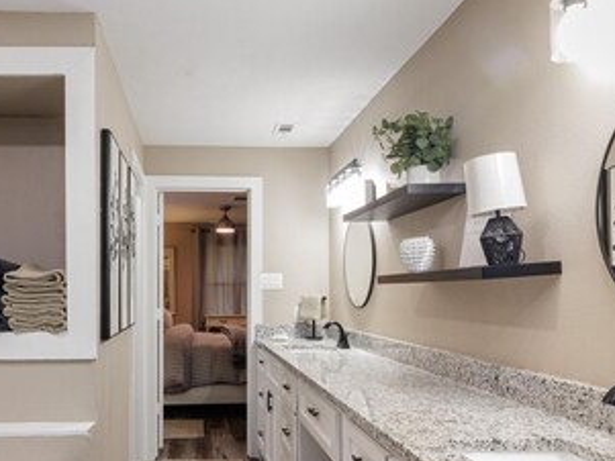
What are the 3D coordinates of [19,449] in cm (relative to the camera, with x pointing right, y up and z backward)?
(-103, -78, -176)

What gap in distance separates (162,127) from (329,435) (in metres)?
2.46

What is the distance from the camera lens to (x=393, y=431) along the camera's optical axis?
130 centimetres

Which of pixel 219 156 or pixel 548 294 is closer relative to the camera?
pixel 548 294

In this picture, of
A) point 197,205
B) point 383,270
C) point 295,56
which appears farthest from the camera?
point 197,205

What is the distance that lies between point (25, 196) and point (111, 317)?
0.72m

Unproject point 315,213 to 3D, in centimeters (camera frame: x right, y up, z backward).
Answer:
(3, 11, -419)

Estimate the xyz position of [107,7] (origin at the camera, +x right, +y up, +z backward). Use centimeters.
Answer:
(-77, 83, -212)

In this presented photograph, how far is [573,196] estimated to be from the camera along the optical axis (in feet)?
5.42

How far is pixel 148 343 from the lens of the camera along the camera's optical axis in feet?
12.3

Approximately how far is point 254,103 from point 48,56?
1329 millimetres

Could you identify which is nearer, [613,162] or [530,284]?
[613,162]

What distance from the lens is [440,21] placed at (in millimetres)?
2422

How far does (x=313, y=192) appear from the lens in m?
4.22

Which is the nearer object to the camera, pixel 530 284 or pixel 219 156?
pixel 530 284

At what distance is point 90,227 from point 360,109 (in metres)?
1.95

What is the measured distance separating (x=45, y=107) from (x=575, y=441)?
2294 millimetres

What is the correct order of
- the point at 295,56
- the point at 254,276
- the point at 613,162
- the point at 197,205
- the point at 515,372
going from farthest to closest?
1. the point at 197,205
2. the point at 254,276
3. the point at 295,56
4. the point at 515,372
5. the point at 613,162

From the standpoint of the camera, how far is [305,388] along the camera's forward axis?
2307mm

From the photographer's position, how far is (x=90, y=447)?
1851 mm

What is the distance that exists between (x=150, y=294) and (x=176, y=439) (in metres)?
1.32

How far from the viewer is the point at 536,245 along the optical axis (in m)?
1.80

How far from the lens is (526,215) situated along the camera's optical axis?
1855mm
